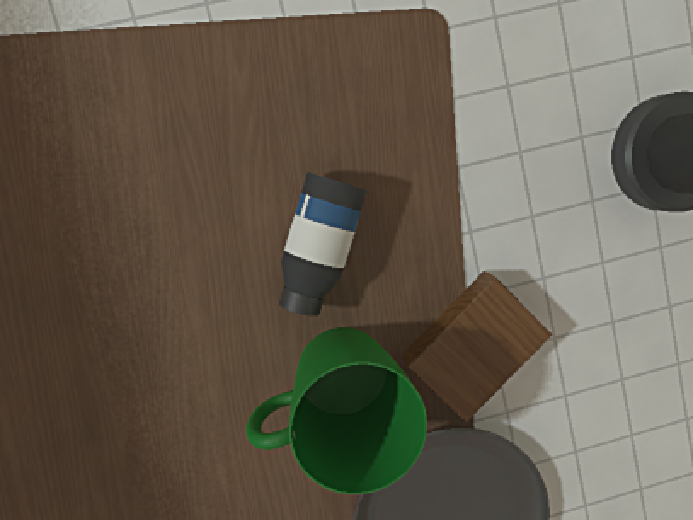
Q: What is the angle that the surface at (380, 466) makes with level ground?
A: 88 deg
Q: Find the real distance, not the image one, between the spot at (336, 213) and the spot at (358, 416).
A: 16.0 centimeters
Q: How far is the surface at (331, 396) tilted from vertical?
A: 90 deg
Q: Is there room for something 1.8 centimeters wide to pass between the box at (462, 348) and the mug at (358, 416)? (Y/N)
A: N
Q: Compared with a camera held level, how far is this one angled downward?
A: 79 deg
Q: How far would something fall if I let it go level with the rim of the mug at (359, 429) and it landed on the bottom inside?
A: 9.7 centimeters
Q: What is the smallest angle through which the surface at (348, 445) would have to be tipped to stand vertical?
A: 4 deg
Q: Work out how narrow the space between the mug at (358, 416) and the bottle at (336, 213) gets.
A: 1.7 centimeters
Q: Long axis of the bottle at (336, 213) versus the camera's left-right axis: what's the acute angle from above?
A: 73 deg
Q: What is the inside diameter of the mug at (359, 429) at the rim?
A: 8.0 centimeters
